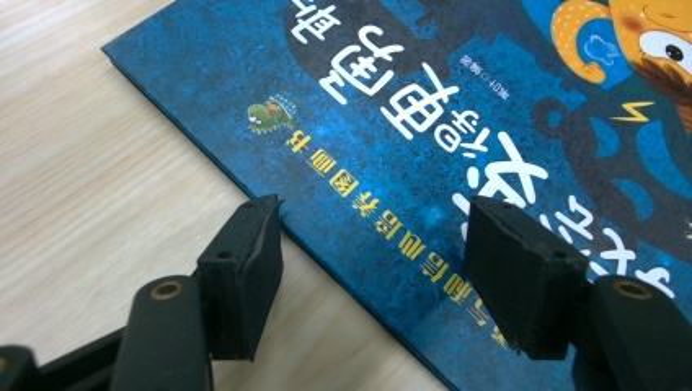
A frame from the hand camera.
the blue cover @ column 392, row 105 distance to camera: 5 inches
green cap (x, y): Not in frame
deeper of pixel column 652, row 197 and pixel column 660, row 51: Pixel column 660, row 51
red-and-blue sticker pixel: Not in the image
